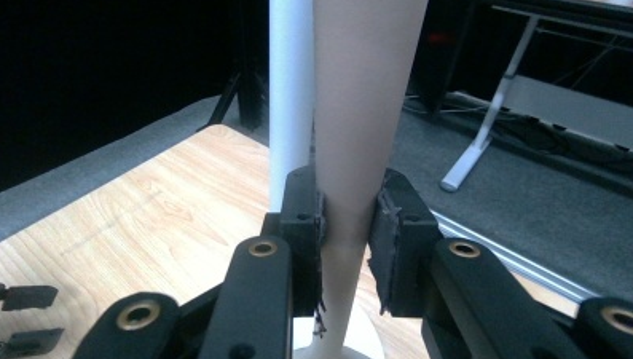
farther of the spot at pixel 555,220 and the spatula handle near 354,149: The spot at pixel 555,220
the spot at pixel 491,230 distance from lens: 128.0 cm
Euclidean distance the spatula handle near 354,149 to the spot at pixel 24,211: 157.6 cm
